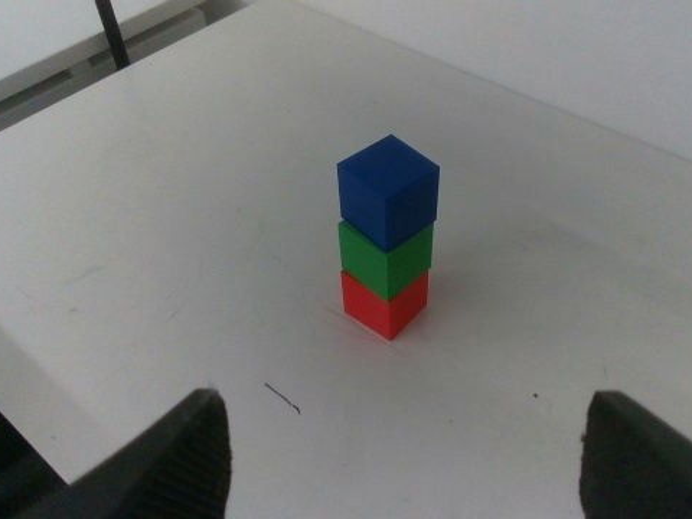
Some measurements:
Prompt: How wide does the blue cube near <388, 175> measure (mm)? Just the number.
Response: 73

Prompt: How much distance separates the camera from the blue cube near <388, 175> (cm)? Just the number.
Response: 41.6

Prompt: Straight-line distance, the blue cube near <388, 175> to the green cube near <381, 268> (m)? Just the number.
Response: 0.075

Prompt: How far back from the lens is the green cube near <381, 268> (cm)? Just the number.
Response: 46.0

